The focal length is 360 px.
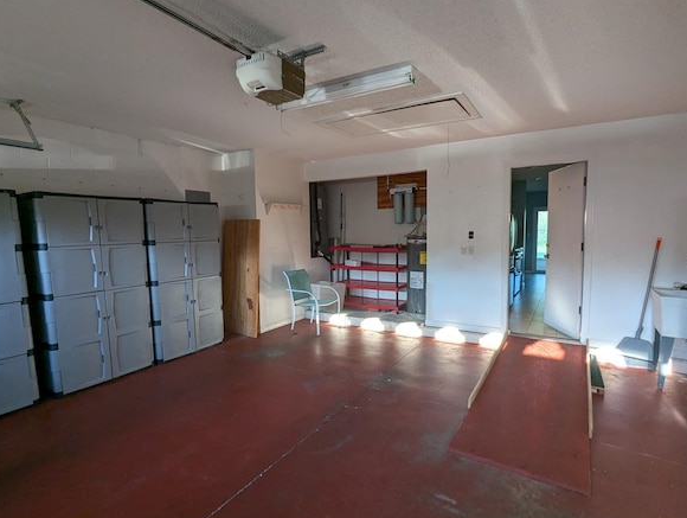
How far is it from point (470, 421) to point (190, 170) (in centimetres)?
453

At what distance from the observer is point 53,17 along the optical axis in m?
1.90

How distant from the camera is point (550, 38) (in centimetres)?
206

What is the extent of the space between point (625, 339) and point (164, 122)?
5.29m

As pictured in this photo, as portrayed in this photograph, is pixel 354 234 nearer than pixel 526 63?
No

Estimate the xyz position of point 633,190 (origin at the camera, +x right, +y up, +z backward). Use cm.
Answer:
(298, 71, -362)

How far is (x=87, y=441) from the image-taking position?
2.57 meters

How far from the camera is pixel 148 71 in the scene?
2528 mm

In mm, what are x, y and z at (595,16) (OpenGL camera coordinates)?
(1303, 1255, -1837)

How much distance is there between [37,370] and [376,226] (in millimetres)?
4764

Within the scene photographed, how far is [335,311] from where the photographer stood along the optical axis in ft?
19.4

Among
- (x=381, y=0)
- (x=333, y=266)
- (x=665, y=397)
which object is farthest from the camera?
(x=333, y=266)

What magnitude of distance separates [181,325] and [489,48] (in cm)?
401

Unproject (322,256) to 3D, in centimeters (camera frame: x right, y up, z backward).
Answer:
(-36, 4, -632)

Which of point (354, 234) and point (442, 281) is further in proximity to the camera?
point (354, 234)

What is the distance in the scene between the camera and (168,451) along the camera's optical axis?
2.43m

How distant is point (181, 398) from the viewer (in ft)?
10.5

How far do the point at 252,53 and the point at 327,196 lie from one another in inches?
183

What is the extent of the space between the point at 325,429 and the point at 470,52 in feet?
8.92

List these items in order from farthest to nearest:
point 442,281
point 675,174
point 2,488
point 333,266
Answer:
point 333,266 → point 442,281 → point 675,174 → point 2,488

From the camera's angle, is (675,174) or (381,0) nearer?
(381,0)

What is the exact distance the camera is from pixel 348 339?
15.6 feet

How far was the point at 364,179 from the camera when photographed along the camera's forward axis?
6.35 meters
